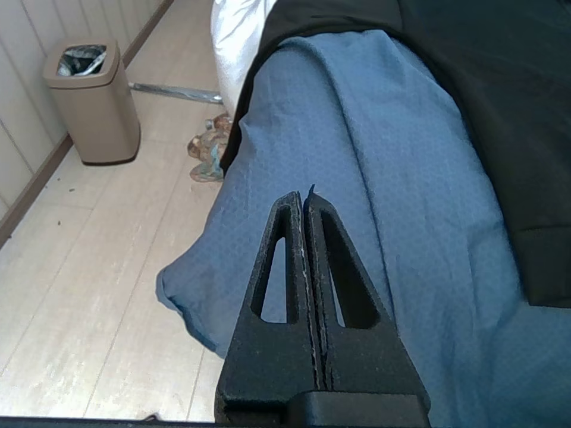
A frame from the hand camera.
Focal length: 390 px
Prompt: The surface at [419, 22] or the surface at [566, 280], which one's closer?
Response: The surface at [566, 280]

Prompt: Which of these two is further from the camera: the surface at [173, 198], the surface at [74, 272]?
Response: The surface at [173, 198]

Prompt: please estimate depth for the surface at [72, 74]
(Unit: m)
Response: 1.052 m

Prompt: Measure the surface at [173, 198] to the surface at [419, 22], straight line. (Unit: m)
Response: 0.817 m

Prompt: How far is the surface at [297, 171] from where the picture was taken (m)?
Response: 0.381 m

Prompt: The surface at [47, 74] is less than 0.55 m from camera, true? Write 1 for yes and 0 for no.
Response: 0

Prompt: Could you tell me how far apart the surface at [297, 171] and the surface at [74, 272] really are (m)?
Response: 0.820 m

